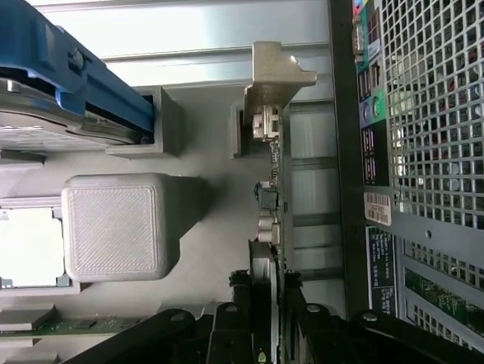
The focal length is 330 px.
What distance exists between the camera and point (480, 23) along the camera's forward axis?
10.1 centimetres

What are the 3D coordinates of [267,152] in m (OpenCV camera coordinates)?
(0.017, -0.020, 0.222)

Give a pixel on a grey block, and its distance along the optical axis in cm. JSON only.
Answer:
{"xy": [112, 226], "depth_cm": 8.4}

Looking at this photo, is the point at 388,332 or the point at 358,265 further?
the point at 358,265

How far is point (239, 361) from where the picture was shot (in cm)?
7.5

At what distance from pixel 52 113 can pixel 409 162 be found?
0.148 metres

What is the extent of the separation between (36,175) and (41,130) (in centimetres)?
11.8

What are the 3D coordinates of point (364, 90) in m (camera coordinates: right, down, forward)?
(0.075, -0.056, 0.197)

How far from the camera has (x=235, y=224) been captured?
226mm

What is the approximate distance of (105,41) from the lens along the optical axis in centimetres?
23.0

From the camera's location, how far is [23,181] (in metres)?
0.224

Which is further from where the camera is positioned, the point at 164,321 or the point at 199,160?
the point at 199,160

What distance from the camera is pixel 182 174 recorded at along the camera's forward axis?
227mm

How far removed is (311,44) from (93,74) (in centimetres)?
16.2

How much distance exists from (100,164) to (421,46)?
0.655ft

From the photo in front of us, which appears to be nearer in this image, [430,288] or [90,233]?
[90,233]

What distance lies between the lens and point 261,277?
0.453 feet

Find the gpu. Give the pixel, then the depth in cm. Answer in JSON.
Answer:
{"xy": [271, 204], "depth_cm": 14.7}

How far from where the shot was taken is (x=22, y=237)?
0.210 meters
